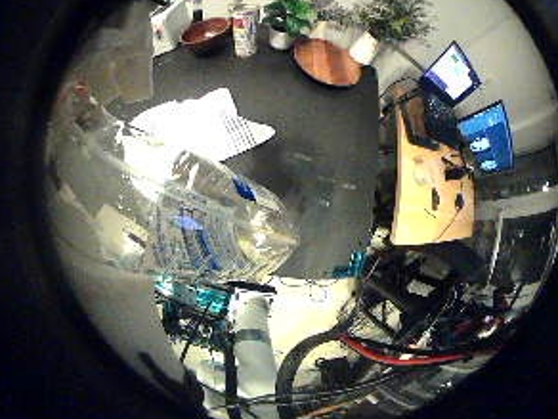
(1) Let me check the distance from pixel (323,238) to pixel (272,75). (in centimetres)
Solution: 51.4 centimetres or so.
(2) Where along the depth axis is pixel (222,117), counting from the camera? (in centimetres)
Solution: The depth is 28.5 centimetres.
(3) How far back from the lens is pixel (360,134)? (in centimetres)
Solution: I'd estimate 36.4 centimetres.
(4) If I'm looking through this camera, how far away is pixel (432,159)? (in centimetres)
Solution: 34.4 centimetres or so.
(5) does pixel (272,75) sit further than 70 centimetres away from the lens
Write 1 for yes and 0 for no.
Solution: 0
(6) Give the depth of pixel (388,73) relative to the camera. (in centimetres)
Solution: Maybe 35.2 centimetres.
(7) camera to pixel (243,66) distance pls
(in centimetres)
Solution: Roughly 31.0 centimetres from the viewpoint.
